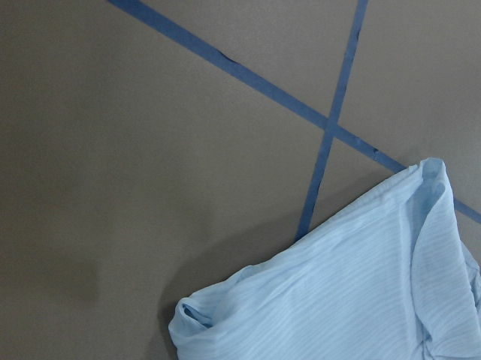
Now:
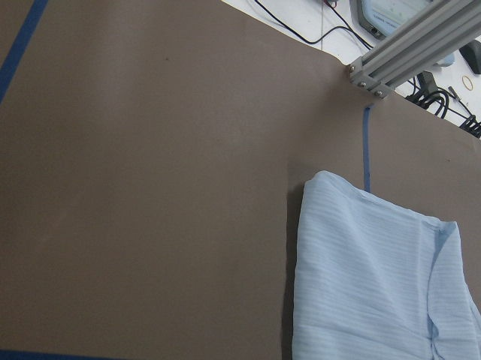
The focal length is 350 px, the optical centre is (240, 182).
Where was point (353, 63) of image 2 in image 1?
out of view
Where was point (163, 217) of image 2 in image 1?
out of view
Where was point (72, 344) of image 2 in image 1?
out of view
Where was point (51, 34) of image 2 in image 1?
out of view
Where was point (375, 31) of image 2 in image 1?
out of view
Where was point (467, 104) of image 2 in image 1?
out of view
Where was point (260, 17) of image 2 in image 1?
out of view
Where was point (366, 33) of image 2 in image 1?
out of view
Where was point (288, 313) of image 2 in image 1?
out of view
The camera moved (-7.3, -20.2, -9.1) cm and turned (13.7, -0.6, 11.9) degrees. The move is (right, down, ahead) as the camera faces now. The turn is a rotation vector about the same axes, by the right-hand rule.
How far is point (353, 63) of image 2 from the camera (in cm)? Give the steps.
Match in image 1: out of view, so can't triangulate
Estimated depth ≈ 48.8 cm
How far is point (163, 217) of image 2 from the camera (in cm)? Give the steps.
Match in image 1: out of view, so can't triangulate
Estimated depth ≈ 30.4 cm
